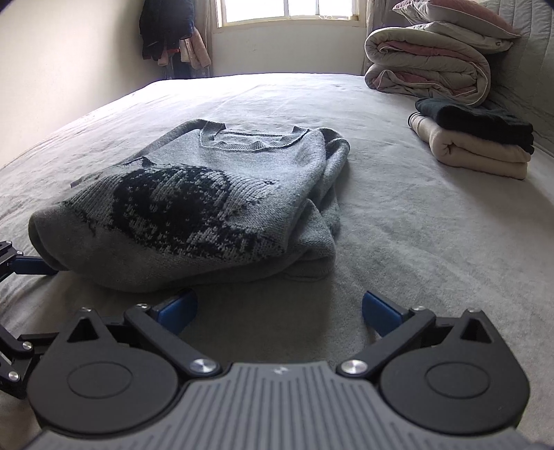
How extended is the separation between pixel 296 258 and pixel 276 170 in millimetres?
154

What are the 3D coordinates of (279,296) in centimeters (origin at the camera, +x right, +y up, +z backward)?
(0.0, -4.1, -15.3)

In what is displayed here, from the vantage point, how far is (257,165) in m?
0.30

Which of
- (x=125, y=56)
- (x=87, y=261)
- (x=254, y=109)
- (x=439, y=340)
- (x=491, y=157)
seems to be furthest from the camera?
(x=125, y=56)

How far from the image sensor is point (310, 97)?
0.63 metres

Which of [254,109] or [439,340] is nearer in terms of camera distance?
[439,340]

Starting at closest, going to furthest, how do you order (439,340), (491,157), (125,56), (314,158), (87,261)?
(439,340) → (87,261) → (314,158) → (491,157) → (125,56)

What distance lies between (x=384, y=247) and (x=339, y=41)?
243.4 cm

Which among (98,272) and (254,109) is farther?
(254,109)

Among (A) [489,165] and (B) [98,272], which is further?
(A) [489,165]

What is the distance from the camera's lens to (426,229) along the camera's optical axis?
19.6 centimetres

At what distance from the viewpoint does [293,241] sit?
149mm

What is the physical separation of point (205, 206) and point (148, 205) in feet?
0.13

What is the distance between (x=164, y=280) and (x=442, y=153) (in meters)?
0.36

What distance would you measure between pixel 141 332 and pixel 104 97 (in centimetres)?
240.2

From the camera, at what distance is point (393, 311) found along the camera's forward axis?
9.7cm

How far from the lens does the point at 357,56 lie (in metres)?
1.87

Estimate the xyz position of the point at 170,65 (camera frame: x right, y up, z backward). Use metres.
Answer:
(-1.089, 1.653, -2.040)

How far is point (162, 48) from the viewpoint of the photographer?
69.75 inches

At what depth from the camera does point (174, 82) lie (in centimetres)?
134.5

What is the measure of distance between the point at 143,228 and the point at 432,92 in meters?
0.97

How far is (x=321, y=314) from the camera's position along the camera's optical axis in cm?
14.2

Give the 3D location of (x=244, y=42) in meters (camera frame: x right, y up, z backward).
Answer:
(-0.336, 1.828, -2.007)
